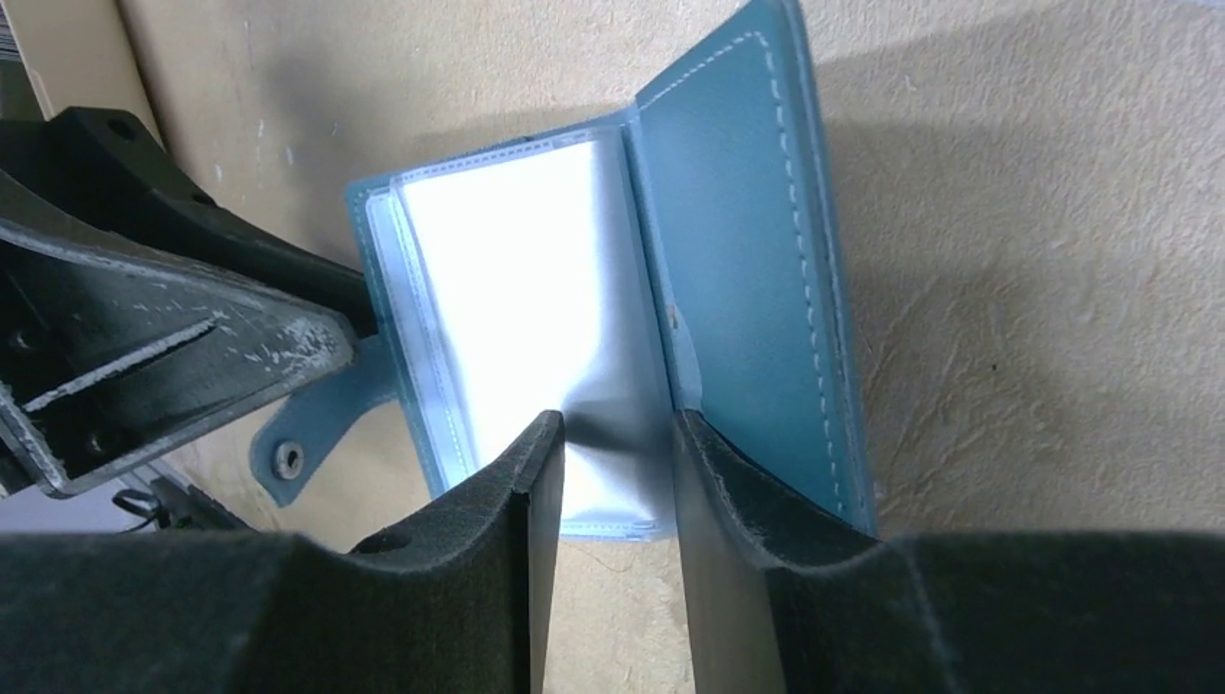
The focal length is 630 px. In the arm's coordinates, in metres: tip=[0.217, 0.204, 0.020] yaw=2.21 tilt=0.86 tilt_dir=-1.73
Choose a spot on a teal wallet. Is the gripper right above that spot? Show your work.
Teal wallet: at (601, 259)
Spot straight below the gripper: (617, 421)
Offset right in the picture ~ -0.001 m
Offset up in the picture ~ 0.039 m
Picture right, in the arm's axes = (cos(yaw), sin(yaw)) = (cos(2.21), sin(2.21)) = (-0.597, 0.803)
Picture up, in the arm's axes = (-sin(yaw), cos(yaw)) = (-0.803, -0.597)
Move = offset right * picture right + offset up * picture up = -0.001 * (-0.597, 0.803) + 0.039 * (-0.803, -0.597) = (-0.031, -0.024) m
Goal = tip + move = (0.217, 0.204) + (-0.031, -0.024) = (0.186, 0.180) m
Distance to move = sqrt((-0.031)**2 + (-0.024)**2) = 0.039 m
Lined up (within 0.02 m)? 0.039 >= 0.02, so no
